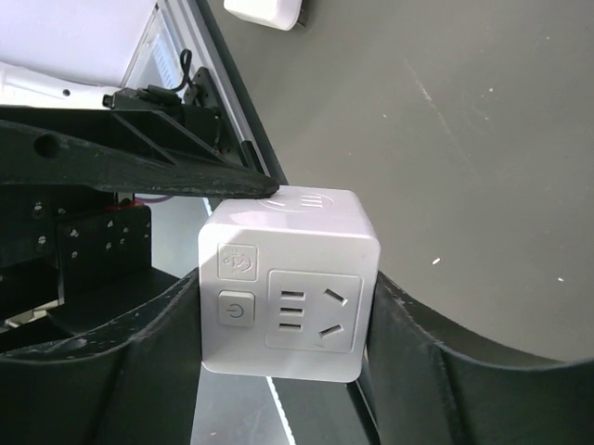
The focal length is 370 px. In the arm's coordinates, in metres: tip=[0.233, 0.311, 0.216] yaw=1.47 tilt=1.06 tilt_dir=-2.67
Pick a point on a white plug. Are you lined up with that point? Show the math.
White plug: pixel (288, 260)
Where the gripper would land if lowered vertically: (461, 243)
Error right in the picture ≈ 0.021 m (measured in the arm's xy plane; from this camera angle, the point appears left of the landing spot)
Error up in the picture ≈ 0.010 m (measured in the arm's xy plane; from this camera angle, the point appears below the landing spot)
Picture right, in the arm's axes = (cos(yaw), sin(yaw)) = (cos(1.47), sin(1.47)) = (0.101, 0.995)
Picture up, in the arm's axes = (-sin(yaw), cos(yaw)) = (-0.995, 0.101)
Move = error right × picture right + error up × picture up = 0.021 × (0.101, 0.995) + 0.010 × (-0.995, 0.101) = (-0.008, 0.022) m
New position = tip + move = (0.233, 0.311) + (-0.008, 0.022) = (0.225, 0.333) m
Distance to move = √((-0.008)² + 0.022²) = 0.023 m
Lined up (within 0.02 m)? 0.023 ≥ 0.02, so no
